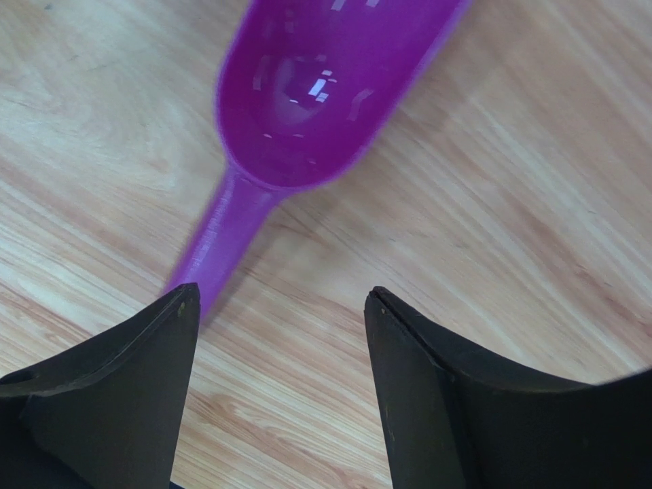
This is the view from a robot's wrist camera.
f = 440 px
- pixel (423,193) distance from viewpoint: 209 mm
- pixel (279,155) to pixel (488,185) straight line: 103 mm
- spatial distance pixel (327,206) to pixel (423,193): 45 mm
